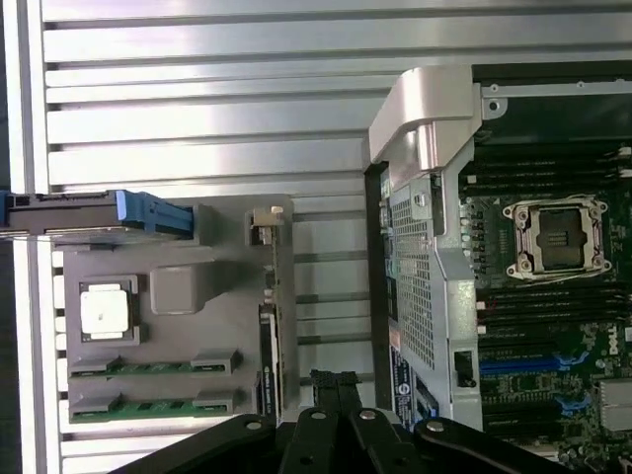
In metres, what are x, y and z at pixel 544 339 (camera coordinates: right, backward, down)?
(0.217, -0.364, 0.092)

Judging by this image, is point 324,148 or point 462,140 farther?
point 324,148

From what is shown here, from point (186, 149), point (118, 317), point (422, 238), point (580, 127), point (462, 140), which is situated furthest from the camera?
point (186, 149)

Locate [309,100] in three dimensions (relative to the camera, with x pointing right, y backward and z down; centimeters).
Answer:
(-0.6, -38.2, -13.9)

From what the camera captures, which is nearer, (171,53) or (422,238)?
(422,238)

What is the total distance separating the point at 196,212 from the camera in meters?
0.332

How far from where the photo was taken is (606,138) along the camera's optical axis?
14.15 inches

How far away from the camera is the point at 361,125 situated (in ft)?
1.252

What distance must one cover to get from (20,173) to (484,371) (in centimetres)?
48.2

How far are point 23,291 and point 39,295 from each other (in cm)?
1.6

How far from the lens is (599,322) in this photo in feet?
1.198

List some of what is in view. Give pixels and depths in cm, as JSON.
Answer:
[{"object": "holder", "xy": [178, 286], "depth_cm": 23.1}, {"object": "empty processor socket", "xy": [555, 237], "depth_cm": 36.5}]

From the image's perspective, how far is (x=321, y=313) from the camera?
0.378m

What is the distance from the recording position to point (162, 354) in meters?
0.363

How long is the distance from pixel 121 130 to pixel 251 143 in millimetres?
127

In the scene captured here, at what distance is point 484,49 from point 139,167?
0.360 m

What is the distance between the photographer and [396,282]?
32.6 centimetres

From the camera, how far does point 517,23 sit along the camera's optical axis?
1.270 feet
